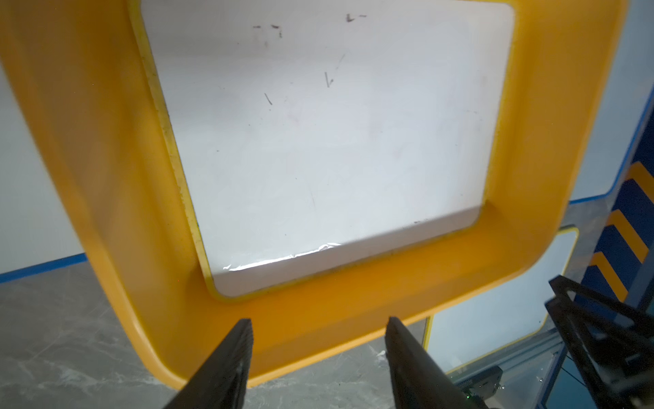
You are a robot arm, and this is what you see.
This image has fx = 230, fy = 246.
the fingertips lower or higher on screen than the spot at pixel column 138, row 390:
Higher.
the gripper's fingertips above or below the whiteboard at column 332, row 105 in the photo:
Below.
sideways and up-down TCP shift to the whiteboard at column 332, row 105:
1.0 cm to the right; 7.0 cm up.
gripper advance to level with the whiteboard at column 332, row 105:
12.1 cm.
